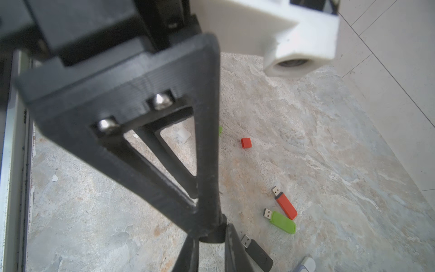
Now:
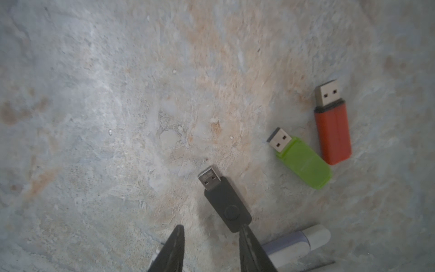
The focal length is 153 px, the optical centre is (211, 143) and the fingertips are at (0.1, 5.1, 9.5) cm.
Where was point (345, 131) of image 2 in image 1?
[289, 203]
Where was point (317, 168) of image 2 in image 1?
[288, 222]
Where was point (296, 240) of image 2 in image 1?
[300, 269]
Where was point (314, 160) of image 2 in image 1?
[285, 219]
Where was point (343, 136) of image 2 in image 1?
[289, 205]
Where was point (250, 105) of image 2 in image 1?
[251, 202]
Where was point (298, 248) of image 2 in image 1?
out of view
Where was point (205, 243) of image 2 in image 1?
out of view
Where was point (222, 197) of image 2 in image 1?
[254, 251]
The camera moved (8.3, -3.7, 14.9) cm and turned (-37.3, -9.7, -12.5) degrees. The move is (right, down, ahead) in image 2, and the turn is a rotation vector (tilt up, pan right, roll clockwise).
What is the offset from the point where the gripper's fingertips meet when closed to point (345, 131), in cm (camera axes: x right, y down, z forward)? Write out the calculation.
Match in image 1: (289, 203)
Lens distortion: small, but non-square pixels can throw off triangulation
Estimated depth ≈ 10.5 cm
Right of the camera = (x - centre x) × depth / focal length = (345 - 211) × 10.5 / 153 = 9.2 cm
Down from the camera = (y - centre y) × depth / focal length = (131 - 143) × 10.5 / 153 = -0.8 cm
Offset = (right, down, depth) - fingertips = (9.2, -0.8, 10.5) - (0.1, 5.1, 9.5) = (9.1, -5.9, 1.0) cm
If I closed now, would that point be between the fingertips? no
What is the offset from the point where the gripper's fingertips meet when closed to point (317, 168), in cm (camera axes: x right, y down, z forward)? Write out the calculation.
Match in image 1: (288, 222)
Lens distortion: small, but non-square pixels can throw off triangulation
Estimated depth ≈ 11.1 cm
Right of the camera ≈ 7.8 cm
Down from the camera ≈ 1.7 cm
Offset = (right, down, depth) - fingertips = (7.8, 1.7, 11.1) - (0.1, 5.1, 9.5) = (7.7, -3.4, 1.6) cm
If I closed now, would that point be between the fingertips? no
